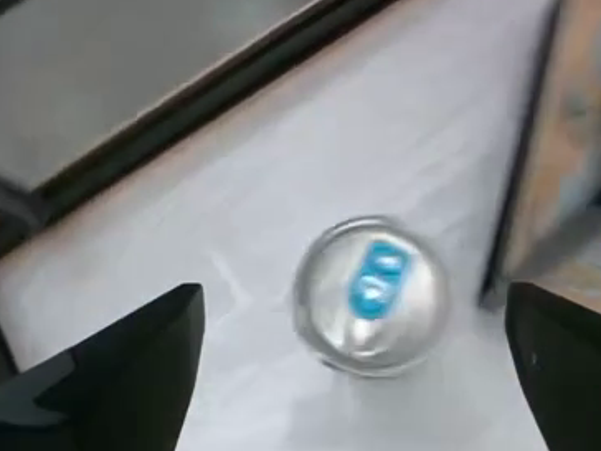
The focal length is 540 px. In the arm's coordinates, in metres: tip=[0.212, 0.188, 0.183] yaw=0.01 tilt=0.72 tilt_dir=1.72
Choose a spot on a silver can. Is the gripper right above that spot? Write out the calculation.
Silver can: at (370, 278)
Spot straight below the gripper: (358, 345)
Gap right in the picture ≈ 0.004 m
Gap up in the picture ≈ 0.022 m
Picture right, in the arm's axes = (cos(yaw), sin(yaw)) = (cos(0.01), sin(0.01)) = (1.000, 0.010)
Picture up, in the arm's axes = (-sin(yaw), cos(yaw)) = (-0.010, 1.000)
Move = gap right × picture right + gap up × picture up = 0.004 × (1.000, 0.010) + 0.022 × (-0.010, 1.000) = (0.004, 0.022) m
Goal = tip + move = (0.212, 0.188) + (0.004, 0.022) = (0.216, 0.210) m
Length of the move = √(0.004² + 0.022²) = 0.022 m
Lined up (within 0.02 m)? 0.022 ≥ 0.02, so no
